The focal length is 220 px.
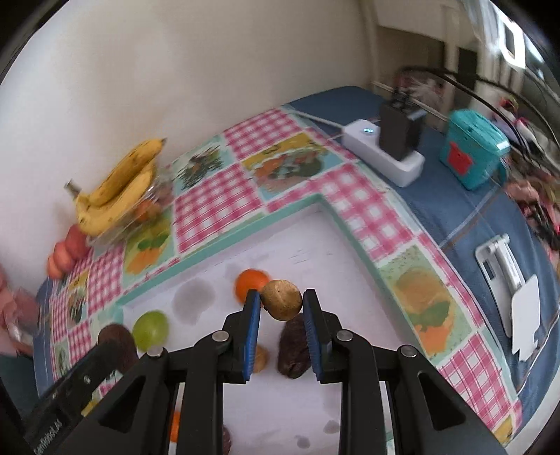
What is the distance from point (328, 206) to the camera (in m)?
0.198

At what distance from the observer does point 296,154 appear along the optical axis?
0.926 feet

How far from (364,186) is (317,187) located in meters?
0.054

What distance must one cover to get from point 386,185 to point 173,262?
267mm

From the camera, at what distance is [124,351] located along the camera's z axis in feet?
0.348

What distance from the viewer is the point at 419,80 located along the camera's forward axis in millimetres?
283

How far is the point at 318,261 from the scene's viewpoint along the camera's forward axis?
0.199 m

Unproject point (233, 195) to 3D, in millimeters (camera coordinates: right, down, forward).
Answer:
(-58, -57, 265)

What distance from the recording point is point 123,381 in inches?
1.79

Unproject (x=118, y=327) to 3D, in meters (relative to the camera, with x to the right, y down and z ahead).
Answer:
(-0.118, 0.063, 0.116)

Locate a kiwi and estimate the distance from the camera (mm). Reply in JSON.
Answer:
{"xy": [281, 300], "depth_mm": 113}

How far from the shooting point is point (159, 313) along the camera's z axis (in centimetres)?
19.5

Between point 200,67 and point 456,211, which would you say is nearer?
point 456,211

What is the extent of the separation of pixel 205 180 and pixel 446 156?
0.356 meters

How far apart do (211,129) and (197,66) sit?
0.440ft

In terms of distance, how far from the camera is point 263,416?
0.465ft

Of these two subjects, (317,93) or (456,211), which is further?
(317,93)

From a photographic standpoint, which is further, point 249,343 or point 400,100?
point 400,100
